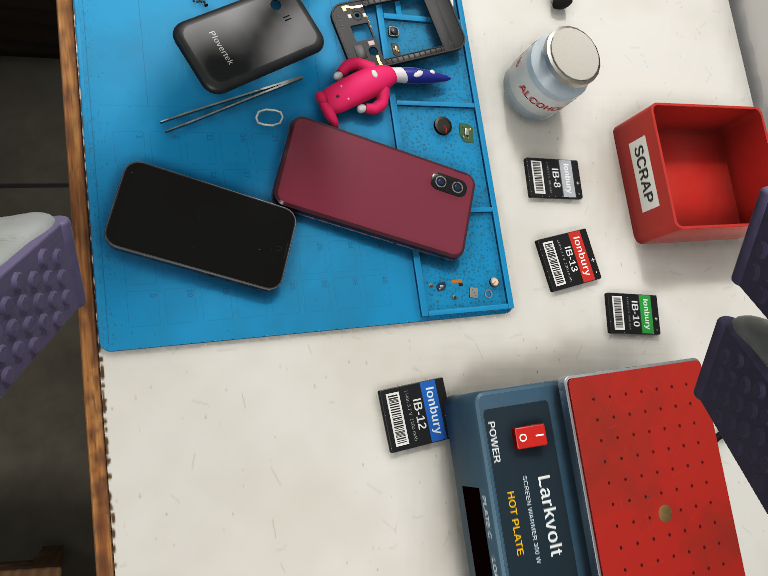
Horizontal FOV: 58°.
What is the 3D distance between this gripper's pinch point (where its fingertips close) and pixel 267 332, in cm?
34.9

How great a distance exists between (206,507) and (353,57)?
1.112 feet

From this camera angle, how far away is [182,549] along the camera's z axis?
16.74 inches

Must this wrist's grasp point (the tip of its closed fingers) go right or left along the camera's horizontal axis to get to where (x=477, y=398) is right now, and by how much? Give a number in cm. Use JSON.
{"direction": "right", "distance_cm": 5.9}

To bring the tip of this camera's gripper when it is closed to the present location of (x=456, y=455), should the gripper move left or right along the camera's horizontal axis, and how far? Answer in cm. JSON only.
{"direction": "right", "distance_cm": 4.8}

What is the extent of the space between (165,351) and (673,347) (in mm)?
418

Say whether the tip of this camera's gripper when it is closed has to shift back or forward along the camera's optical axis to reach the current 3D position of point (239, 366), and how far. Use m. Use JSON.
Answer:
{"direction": "forward", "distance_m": 0.329}

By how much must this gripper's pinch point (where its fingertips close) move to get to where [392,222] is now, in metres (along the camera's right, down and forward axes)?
(0.003, -0.046, 0.377)

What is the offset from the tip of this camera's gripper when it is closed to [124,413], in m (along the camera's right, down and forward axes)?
(-0.163, 0.079, 0.298)

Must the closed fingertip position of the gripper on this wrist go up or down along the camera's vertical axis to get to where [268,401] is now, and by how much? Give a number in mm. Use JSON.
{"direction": "down", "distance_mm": 78}

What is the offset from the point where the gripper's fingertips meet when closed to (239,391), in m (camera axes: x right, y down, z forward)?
(-0.098, 0.070, 0.326)

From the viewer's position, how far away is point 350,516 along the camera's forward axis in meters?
0.467

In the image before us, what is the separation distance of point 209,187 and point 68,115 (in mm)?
100

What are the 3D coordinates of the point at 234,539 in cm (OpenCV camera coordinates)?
(-9.4, 15.8, 43.7)

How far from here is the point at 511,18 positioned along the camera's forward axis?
604 millimetres

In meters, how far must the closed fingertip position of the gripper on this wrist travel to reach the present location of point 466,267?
0.409

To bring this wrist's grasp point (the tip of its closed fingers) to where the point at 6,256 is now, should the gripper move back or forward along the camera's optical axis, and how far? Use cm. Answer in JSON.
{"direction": "back", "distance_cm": 1.9}

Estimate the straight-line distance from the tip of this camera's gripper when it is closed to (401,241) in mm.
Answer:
379

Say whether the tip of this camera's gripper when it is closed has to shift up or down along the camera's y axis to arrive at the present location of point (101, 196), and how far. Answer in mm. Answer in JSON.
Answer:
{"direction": "up", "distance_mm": 57}

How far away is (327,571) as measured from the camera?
0.454m
